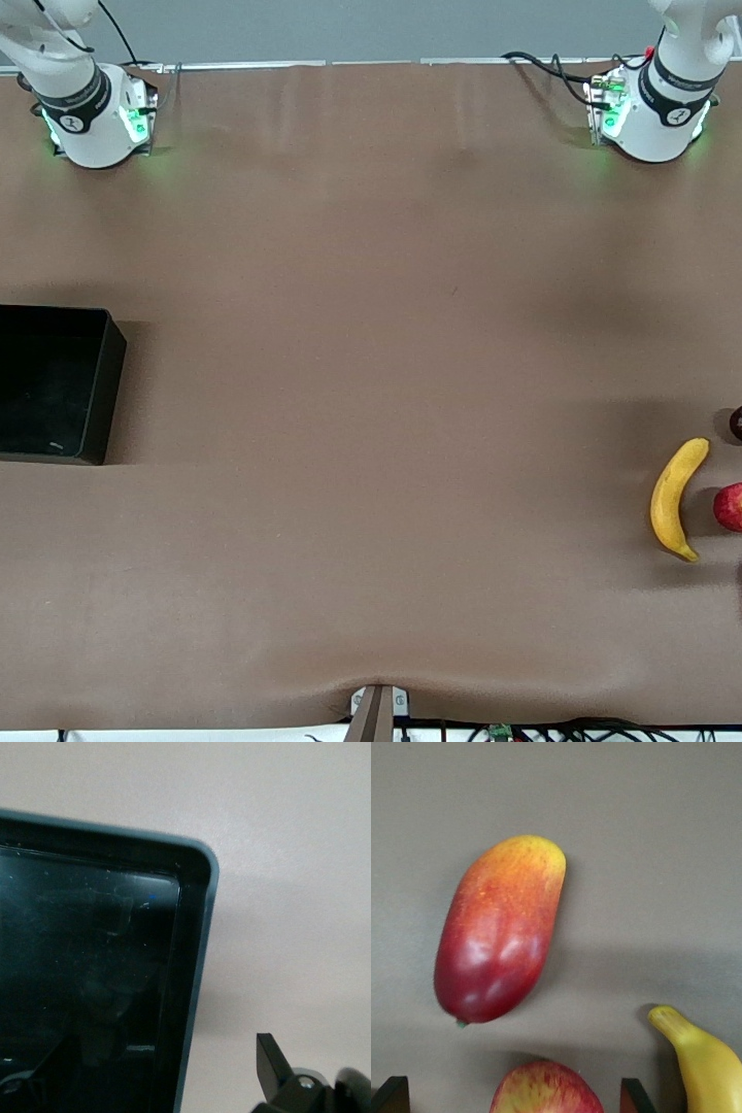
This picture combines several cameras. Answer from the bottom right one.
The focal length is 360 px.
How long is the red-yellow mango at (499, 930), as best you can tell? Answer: 11 cm.
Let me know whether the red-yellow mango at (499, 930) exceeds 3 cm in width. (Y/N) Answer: Y.
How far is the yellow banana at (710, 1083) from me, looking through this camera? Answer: 21 cm.
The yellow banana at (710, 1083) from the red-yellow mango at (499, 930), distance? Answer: 15 cm.
